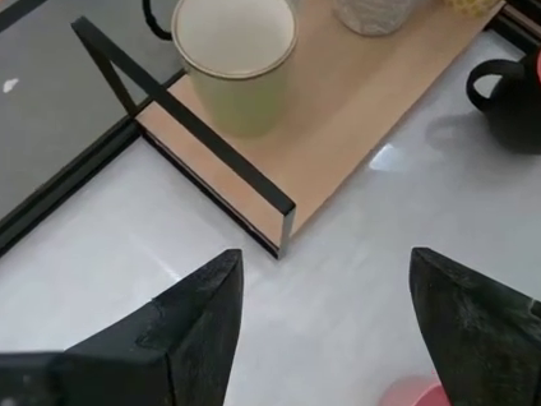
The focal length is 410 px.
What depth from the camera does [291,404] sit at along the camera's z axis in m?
0.384

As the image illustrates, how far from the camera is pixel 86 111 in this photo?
1.403 m

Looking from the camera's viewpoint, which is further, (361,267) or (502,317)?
(361,267)

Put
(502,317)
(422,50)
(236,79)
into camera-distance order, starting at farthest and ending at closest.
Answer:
1. (422,50)
2. (236,79)
3. (502,317)

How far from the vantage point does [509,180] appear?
0.455m

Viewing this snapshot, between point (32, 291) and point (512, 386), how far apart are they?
44.2 cm

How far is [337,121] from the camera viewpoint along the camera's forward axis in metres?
0.418

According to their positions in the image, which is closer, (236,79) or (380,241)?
(236,79)

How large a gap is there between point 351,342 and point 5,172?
132.4cm

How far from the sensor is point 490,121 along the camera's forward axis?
0.451 metres

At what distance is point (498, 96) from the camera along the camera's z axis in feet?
1.402

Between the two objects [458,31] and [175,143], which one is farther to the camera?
[458,31]

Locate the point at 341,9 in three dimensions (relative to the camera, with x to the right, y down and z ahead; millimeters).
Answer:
(76, -207, 434)

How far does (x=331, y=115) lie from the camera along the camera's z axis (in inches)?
16.54

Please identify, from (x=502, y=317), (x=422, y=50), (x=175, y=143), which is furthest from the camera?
(x=422, y=50)

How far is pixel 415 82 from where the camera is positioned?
434 millimetres

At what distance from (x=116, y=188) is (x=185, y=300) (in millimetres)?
395

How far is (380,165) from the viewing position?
0.457 meters

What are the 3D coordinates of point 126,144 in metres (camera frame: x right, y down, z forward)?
(-0.154, -0.063, 0.452)

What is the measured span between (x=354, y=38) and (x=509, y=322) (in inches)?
17.18

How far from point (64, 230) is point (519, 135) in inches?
19.04

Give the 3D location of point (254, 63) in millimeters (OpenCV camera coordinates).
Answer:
(-12, -107, 316)

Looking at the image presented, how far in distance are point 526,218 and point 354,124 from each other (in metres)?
0.223
